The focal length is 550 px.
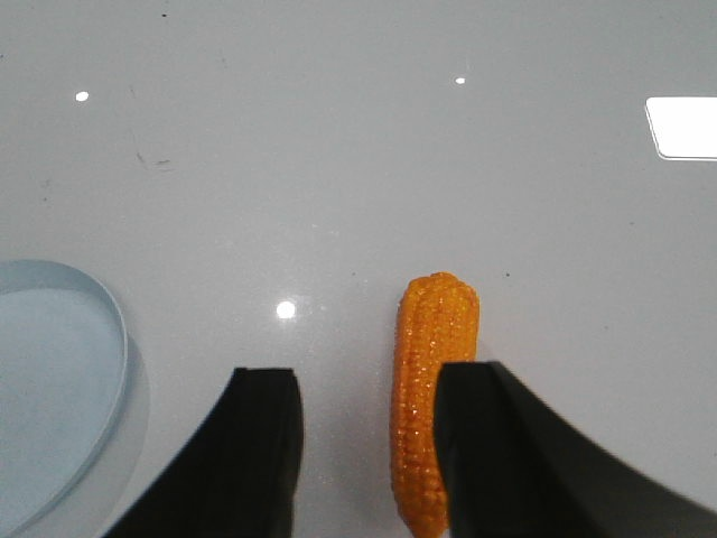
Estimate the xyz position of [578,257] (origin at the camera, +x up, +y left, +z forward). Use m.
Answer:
(-0.001, -0.146, 0.362)

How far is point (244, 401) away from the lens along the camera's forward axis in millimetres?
101

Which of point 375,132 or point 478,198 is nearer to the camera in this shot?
point 478,198

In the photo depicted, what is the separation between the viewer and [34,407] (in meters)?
0.33

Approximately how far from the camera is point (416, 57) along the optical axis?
49.9cm

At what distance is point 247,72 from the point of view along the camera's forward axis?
0.50 metres

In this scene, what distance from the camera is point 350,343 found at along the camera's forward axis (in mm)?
338

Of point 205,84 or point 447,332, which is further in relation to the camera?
point 205,84

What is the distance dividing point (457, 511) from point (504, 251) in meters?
0.29

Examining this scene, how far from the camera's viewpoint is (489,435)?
0.306 feet

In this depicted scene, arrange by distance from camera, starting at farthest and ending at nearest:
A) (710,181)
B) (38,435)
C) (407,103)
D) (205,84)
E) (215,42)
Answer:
1. (215,42)
2. (205,84)
3. (407,103)
4. (710,181)
5. (38,435)

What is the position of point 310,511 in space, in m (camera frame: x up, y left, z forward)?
(-0.131, 0.023, 0.285)

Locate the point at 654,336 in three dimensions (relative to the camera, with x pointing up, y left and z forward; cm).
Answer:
(-4.7, -17.5, 32.6)

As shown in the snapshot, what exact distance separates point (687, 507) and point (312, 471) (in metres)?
0.25

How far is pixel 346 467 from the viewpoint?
0.974 ft

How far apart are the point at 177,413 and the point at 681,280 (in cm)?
31.5

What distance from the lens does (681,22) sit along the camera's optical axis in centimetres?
49.9

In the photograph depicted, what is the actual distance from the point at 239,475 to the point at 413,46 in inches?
19.17

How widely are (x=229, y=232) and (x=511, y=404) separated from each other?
0.32 m

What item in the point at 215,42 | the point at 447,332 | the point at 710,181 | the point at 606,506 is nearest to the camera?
the point at 606,506

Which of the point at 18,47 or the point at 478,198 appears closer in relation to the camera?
the point at 478,198

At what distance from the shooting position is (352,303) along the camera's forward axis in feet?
1.16

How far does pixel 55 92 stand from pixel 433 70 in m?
0.34
